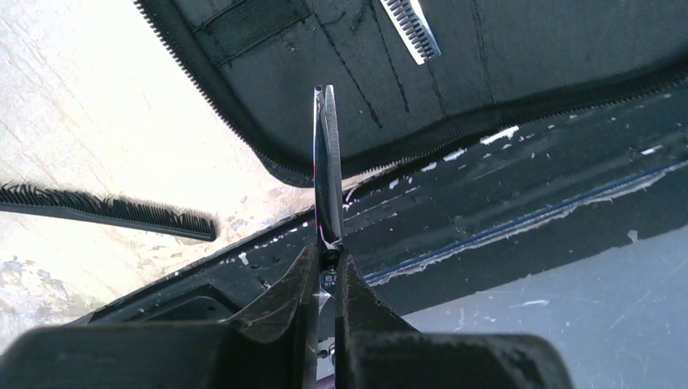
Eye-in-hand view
At what distance from the camera does the black comb at pixel x=105, y=212 appear? (Unit: centimetres) Answer: 20.2
For the surface at x=609, y=90 and the surface at x=515, y=239, whose distance to the camera is larger? Answer: surface at x=515, y=239
depth from camera for the surface at x=431, y=168
(Unit: centimetres) Answer: 18.0
Is the surface at x=49, y=301 located more distant from the camera compared to the surface at x=668, y=129? Reply YES or NO. Answer: YES
Depth of the surface at x=493, y=121 from the viewer? (Unit: centimetres) Answer: 16.1
